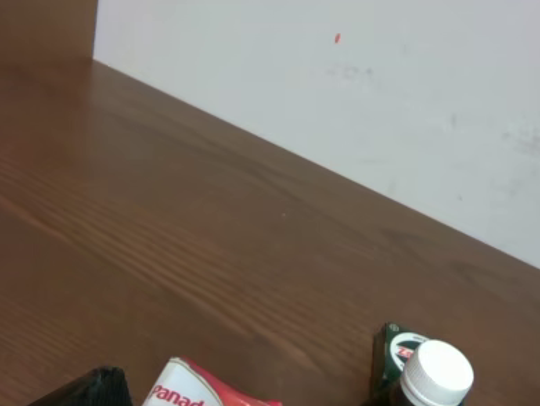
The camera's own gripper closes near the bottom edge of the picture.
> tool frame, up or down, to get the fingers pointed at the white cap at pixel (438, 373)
down
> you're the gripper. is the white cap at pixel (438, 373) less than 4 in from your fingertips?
no
